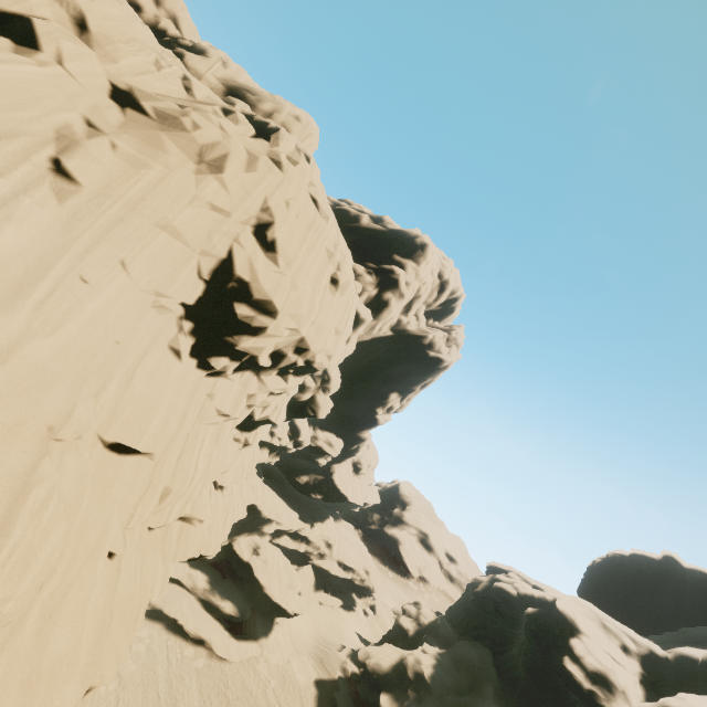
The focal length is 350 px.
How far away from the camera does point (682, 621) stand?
43125 mm

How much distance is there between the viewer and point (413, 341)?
4362cm

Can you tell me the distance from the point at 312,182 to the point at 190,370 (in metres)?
11.4

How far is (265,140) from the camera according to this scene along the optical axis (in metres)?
17.4

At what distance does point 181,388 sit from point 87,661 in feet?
25.1

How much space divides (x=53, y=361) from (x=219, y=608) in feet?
113

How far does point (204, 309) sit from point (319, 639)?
141ft

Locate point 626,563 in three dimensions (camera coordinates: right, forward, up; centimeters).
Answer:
(3952, 5109, -3042)

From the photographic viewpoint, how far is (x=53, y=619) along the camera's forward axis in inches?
271

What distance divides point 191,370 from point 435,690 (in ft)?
113

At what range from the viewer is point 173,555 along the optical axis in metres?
13.0

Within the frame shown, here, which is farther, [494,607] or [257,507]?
[494,607]

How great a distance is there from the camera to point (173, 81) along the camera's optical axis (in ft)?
51.3

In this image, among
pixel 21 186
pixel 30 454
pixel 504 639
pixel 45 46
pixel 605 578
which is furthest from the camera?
pixel 605 578

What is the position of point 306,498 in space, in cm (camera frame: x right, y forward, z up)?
(-766, 5769, -2371)

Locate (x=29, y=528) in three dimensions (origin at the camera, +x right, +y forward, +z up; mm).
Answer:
(-5012, 5465, -2707)

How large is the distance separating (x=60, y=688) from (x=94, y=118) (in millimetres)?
13622

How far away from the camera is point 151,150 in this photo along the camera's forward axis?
10609 mm

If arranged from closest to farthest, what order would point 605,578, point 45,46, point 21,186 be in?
point 21,186 < point 45,46 < point 605,578

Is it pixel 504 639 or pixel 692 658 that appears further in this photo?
pixel 504 639

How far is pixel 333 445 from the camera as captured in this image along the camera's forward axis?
46.4m

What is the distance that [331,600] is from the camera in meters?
49.1

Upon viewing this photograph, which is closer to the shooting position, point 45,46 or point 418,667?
point 45,46
